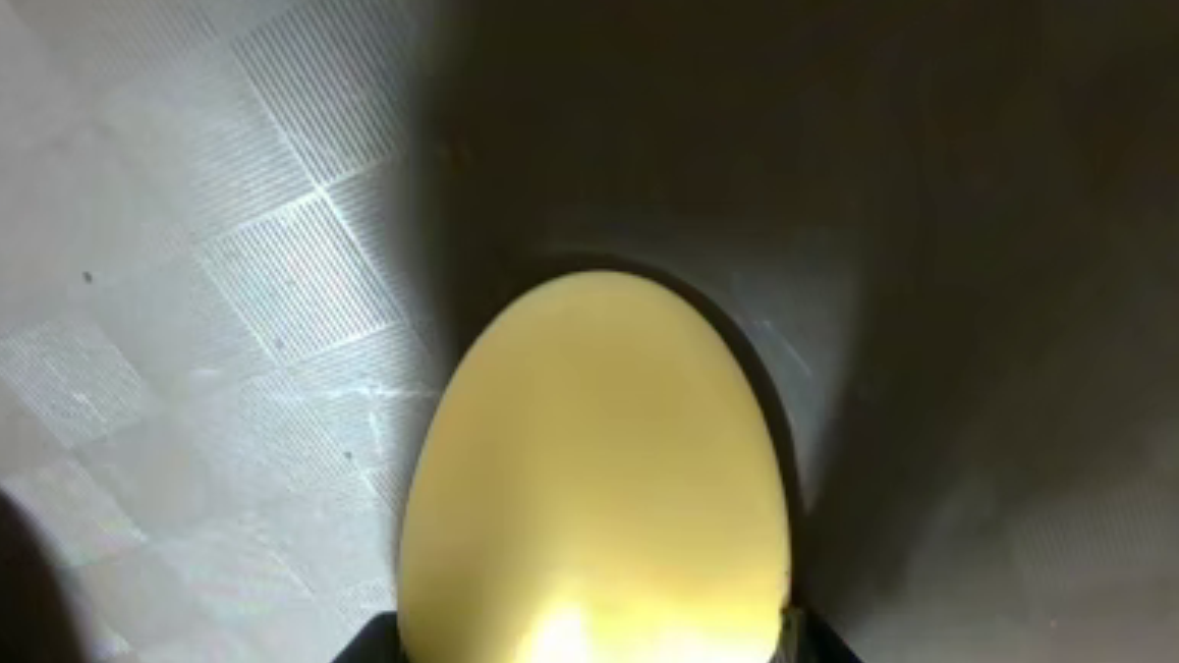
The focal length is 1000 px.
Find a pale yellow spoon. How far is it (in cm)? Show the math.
Pixel: (597, 527)
Opposite edges: (400, 569), (787, 587)
Size in the image = √((787 - 400)² + (587 - 569)²) = 387 px
Actual size ≈ 3.4 cm
Distance from the camera = focal length × actual size / size in the image = 1000 × 3.4 / 387 = 8.8 cm
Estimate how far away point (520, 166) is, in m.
0.073
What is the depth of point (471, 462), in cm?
8.2
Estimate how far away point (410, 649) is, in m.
0.089
